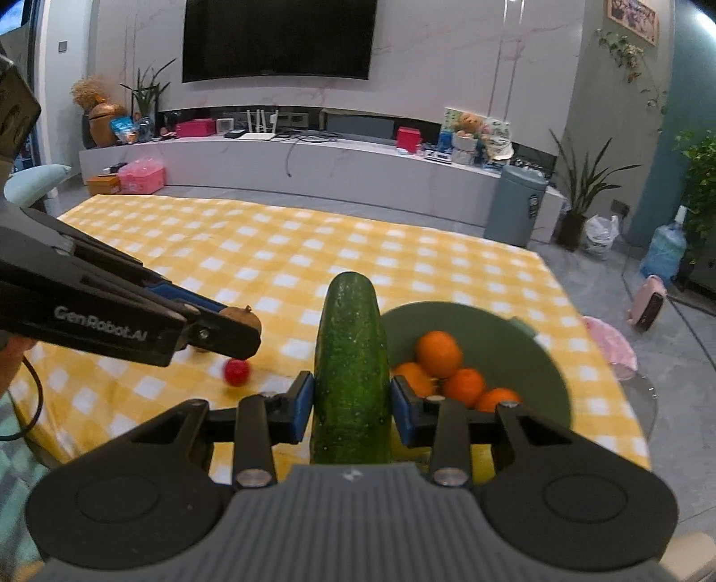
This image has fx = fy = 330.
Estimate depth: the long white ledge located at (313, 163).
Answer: The depth is 1.73 metres.
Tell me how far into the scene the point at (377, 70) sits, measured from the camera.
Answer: Maybe 1.58 metres.
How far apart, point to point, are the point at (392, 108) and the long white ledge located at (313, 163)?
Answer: It's about 0.57 metres.
